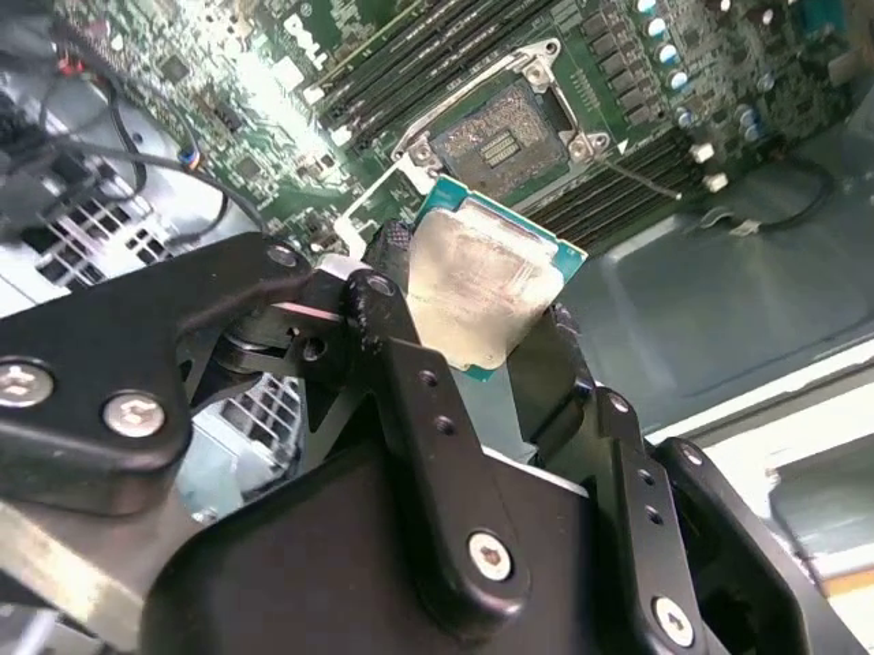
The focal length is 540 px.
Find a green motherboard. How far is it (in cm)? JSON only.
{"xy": [305, 96], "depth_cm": 26.0}
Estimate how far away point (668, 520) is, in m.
0.085
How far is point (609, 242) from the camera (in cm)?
32.5
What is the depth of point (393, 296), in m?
0.113
